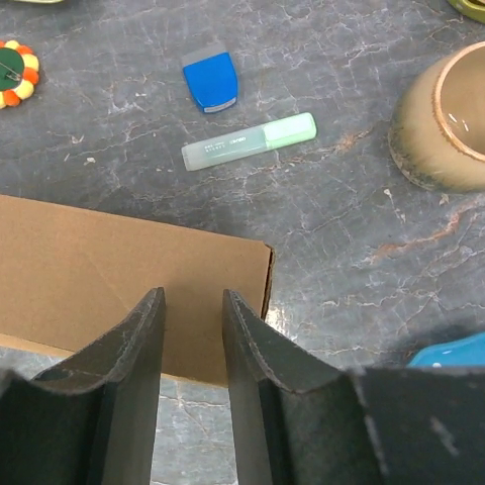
Input: A lid slides in horizontally and hides the tan mug seen at (459, 110) only after hiding the highlighter seen at (273, 135). From which side of the image does it enter: right or left?
Output: left
Input: When the tan mug seen at (459, 110) is dragged toward the photo's centre, which side of it trails, left or right?
Output: right
